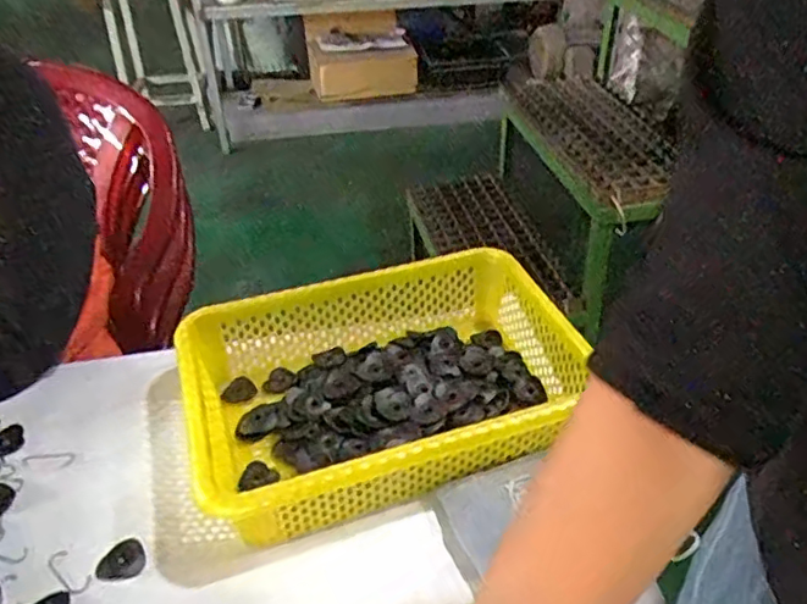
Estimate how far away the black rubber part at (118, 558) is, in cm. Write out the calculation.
Edge pixels: (97, 564), (145, 564)
Actual size: about 3.8 cm
Apparent size = 145 - 97 = 48 px
Focal length: about 690 px
Distance = focal length * actual size / apparent size = 690 * 3.8 / 48 = 54.6 cm
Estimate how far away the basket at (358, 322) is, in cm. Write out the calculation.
Edge pixels: (185, 435), (590, 347)
Actual size: about 39.3 cm
Apparent size = sqrt((590 - 185)^2 + (435 - 347)^2) = 414 px
Distance = focal length * actual size / apparent size = 690 * 39.3 / 414 = 65.5 cm
